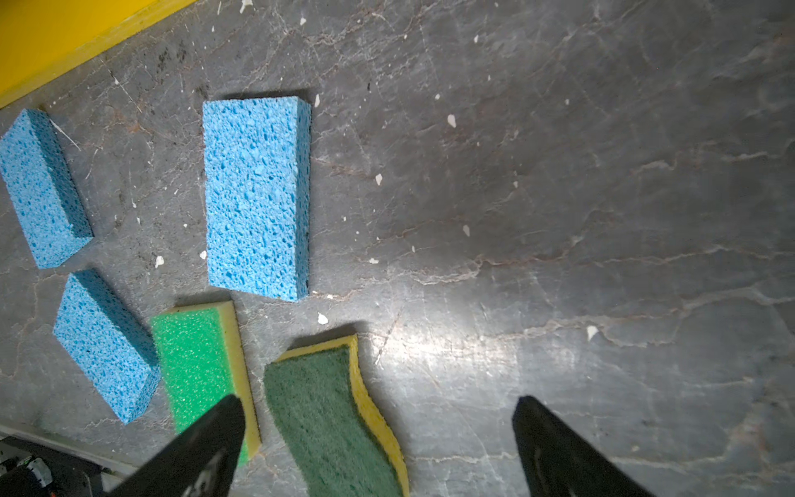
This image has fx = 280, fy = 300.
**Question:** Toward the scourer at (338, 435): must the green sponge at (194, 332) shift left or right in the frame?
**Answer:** right

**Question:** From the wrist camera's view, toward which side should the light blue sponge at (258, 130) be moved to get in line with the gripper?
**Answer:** right

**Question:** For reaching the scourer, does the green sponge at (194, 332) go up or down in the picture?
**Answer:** down

